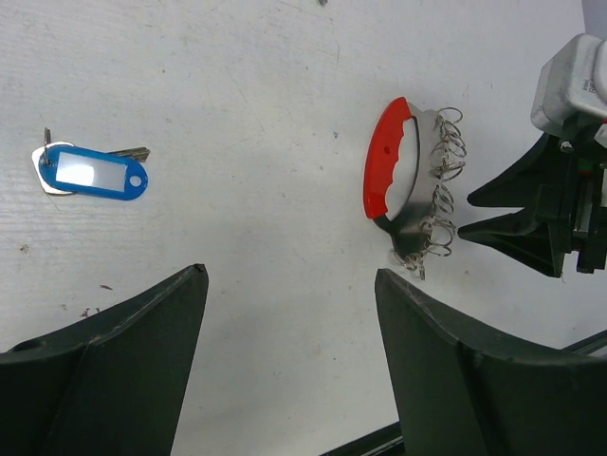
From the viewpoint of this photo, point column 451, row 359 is 73 mm away.
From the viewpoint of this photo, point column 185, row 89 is 218 mm away.
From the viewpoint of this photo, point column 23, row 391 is 54 mm away.
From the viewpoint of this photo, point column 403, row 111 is 321 mm away.
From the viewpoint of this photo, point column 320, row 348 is 252 mm away.
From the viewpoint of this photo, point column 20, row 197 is 169 mm away.
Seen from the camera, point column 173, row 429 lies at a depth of 115 mm.
